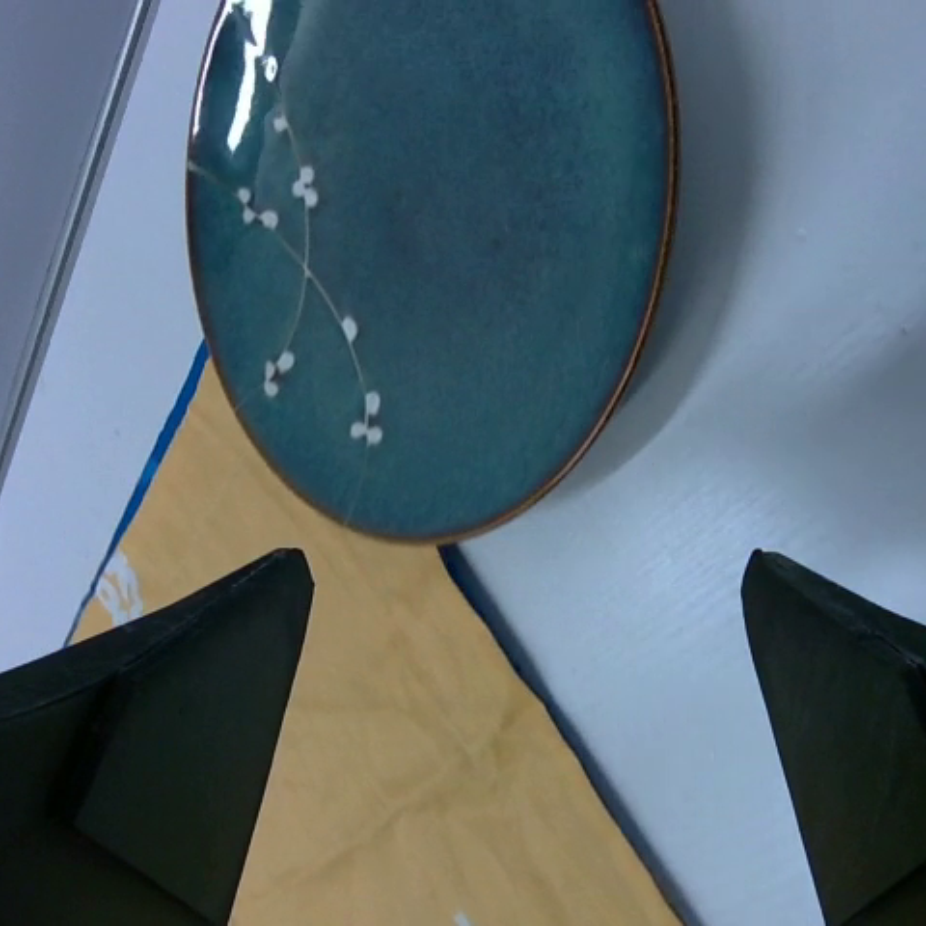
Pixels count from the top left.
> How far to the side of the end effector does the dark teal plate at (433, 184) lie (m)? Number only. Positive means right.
-0.03
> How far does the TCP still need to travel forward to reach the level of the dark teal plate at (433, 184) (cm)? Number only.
15
